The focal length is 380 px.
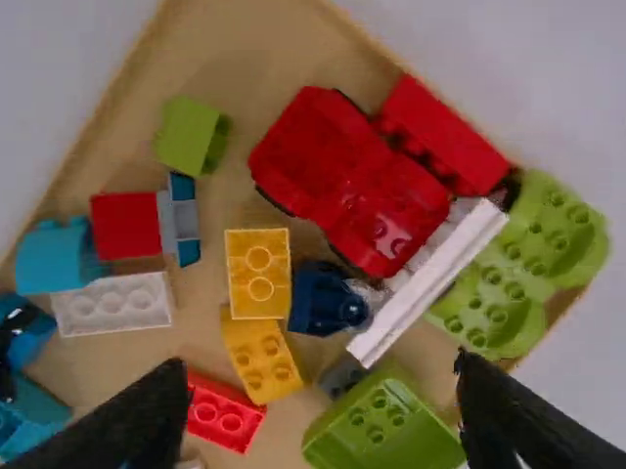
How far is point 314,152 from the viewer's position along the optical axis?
7.23 inches

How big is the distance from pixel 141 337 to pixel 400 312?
15.8 centimetres

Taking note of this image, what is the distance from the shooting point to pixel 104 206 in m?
0.189

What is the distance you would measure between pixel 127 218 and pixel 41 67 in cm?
9.9

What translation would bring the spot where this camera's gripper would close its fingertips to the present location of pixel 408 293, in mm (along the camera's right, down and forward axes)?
(42, -7, 91)

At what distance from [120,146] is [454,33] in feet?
0.628

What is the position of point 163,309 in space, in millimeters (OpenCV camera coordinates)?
(-90, 41, 217)

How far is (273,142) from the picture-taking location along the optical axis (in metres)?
0.186

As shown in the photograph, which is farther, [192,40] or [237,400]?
[237,400]

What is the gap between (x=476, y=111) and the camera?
0.210 m

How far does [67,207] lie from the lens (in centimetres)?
21.5

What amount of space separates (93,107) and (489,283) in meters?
0.234

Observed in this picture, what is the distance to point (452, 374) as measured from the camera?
238mm

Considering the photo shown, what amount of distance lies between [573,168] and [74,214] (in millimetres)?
287

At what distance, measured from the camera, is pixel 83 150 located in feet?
0.683

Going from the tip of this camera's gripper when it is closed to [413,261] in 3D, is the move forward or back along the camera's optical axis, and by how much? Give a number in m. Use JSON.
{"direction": "forward", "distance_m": 0.095}

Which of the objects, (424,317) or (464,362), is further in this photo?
(424,317)

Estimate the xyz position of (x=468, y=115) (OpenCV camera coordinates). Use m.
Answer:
(0.081, -0.068, 0.211)

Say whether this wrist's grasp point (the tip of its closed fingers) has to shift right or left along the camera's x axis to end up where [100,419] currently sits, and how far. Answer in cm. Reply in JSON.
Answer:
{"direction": "left", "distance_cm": 3.8}

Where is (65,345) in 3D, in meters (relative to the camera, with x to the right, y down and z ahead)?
(-0.159, 0.066, 0.234)

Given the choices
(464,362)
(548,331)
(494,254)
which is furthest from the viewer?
(548,331)

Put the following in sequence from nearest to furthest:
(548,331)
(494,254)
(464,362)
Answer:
1. (464,362)
2. (494,254)
3. (548,331)

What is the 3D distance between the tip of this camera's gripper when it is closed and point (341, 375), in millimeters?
144

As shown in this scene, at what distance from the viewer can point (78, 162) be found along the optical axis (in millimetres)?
209

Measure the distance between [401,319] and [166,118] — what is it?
0.496 feet

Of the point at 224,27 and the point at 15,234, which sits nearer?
the point at 224,27

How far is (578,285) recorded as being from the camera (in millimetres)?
218
